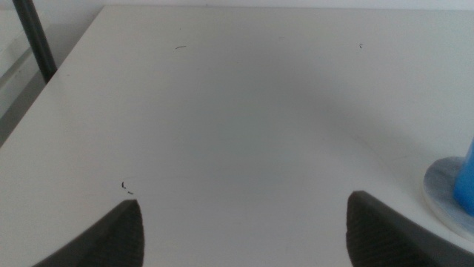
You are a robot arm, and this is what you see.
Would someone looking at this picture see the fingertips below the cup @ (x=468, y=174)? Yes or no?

Yes.

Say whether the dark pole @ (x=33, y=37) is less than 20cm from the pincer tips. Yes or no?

no

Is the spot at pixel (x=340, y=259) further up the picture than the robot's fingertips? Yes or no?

No.

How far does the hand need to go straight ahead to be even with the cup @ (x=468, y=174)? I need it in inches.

5.1in in the pointing direction.

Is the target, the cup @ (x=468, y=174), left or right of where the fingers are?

Right!

